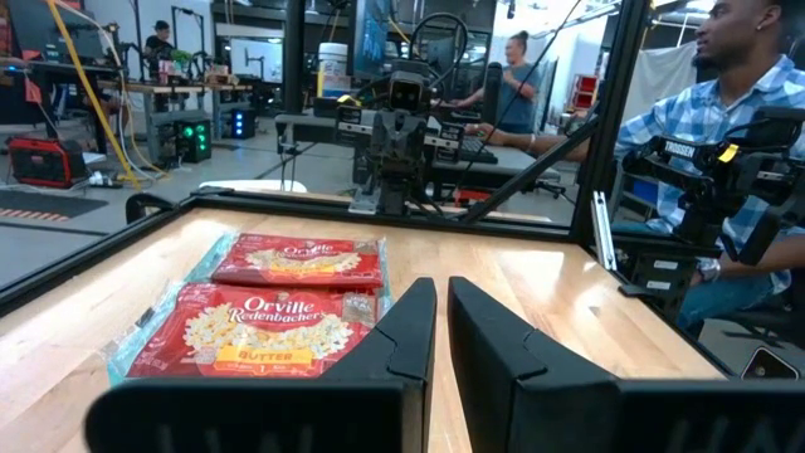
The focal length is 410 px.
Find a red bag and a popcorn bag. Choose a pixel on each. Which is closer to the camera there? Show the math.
Red bag: pixel (267, 259), depth: about 40.5 cm
Popcorn bag: pixel (224, 331), depth: about 28.4 cm
Depths: 28.4 < 40.5
Closer: popcorn bag
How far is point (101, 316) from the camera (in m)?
0.40
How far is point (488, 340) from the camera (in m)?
0.07
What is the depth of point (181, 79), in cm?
455.4
